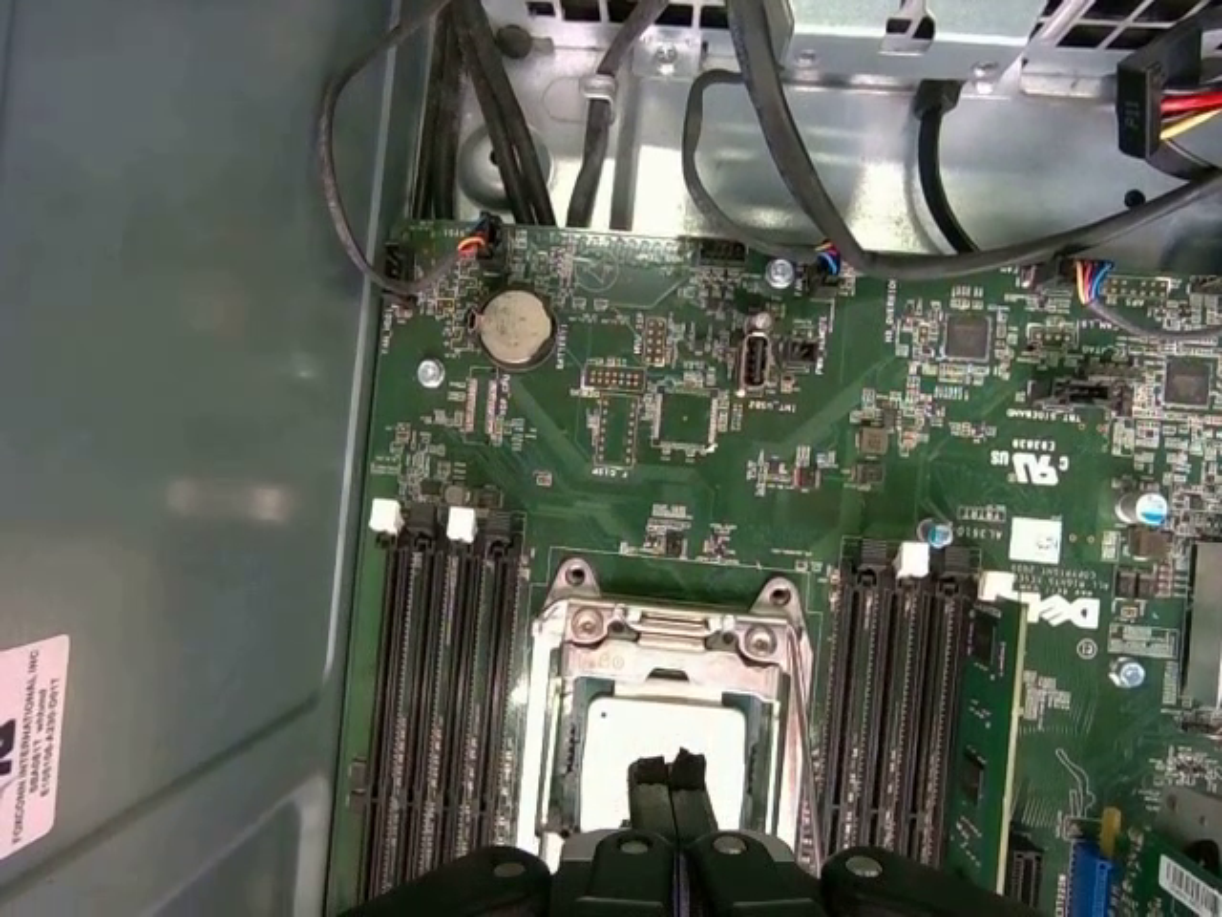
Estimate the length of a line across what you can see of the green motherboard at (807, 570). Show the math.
True size ≈ 22.5 cm
Edge pixels: (358, 569), (1195, 571)
Size in the image = √((1195 - 358)² + (571 - 569)²) = 837 px
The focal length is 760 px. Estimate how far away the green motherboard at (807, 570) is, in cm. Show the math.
Distance = focal length · true size / size in the image = 760 · 22.5 / 837 = 20.4 cm
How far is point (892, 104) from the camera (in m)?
0.219
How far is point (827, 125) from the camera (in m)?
0.221
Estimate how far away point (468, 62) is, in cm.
22.1
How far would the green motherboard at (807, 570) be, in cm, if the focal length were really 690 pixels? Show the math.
Distance = focal length · true size / size in the image = 690 · 22.5 / 837 = 18.5 cm
